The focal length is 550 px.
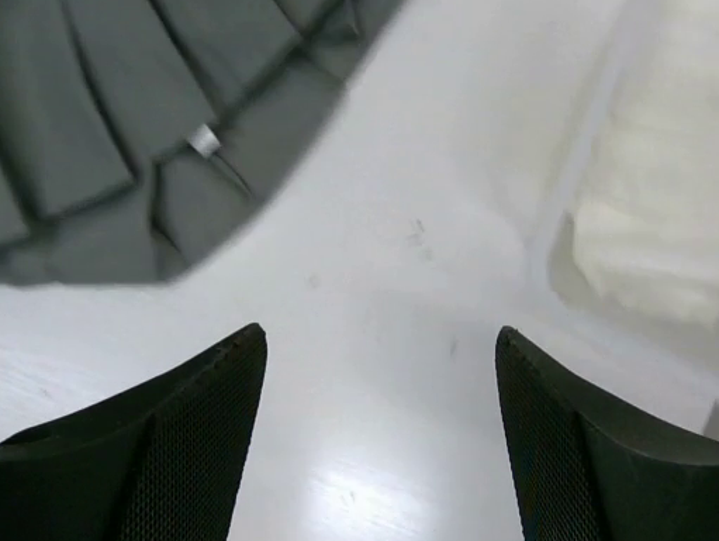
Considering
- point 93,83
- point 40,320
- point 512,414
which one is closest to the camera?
point 512,414

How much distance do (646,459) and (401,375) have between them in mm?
371

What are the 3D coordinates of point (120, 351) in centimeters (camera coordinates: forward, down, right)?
(40.8, 5.8, -17.1)

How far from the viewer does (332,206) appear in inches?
16.14

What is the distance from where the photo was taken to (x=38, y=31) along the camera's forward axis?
0.352 m

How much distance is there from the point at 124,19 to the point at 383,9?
6.73 inches

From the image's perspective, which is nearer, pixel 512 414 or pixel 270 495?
pixel 512 414

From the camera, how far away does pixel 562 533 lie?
3.28 inches

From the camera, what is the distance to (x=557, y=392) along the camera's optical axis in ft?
0.306

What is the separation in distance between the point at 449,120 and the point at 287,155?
0.123m

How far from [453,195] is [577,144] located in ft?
0.318

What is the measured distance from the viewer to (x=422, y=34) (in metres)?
0.404

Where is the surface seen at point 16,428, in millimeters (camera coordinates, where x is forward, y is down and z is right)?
(409, 112, -243)

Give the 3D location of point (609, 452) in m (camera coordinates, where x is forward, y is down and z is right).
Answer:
(0.066, 0.023, 0.031)

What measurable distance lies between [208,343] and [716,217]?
1.233ft

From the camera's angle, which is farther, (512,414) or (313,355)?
(313,355)

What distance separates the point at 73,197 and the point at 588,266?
14.11 inches

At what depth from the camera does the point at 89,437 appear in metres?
0.077

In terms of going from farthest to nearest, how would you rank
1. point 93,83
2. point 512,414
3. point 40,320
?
point 40,320 > point 93,83 > point 512,414

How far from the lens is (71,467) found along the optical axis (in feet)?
0.216

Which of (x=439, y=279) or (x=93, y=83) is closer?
(x=93, y=83)

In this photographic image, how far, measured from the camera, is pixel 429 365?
0.426m

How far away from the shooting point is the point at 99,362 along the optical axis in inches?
16.06
